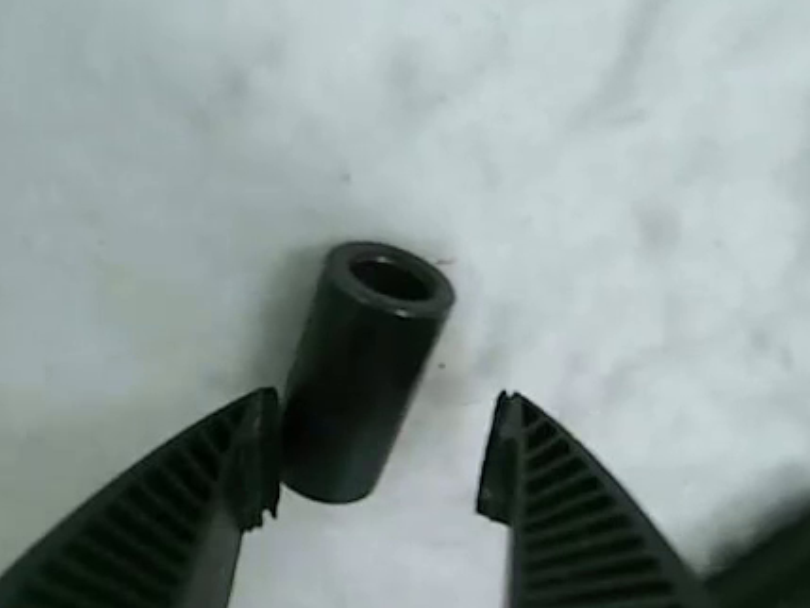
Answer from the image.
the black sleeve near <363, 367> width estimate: 1.9 cm.
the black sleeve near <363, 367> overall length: 4.2 cm.
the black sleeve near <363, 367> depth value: 12.4 cm.
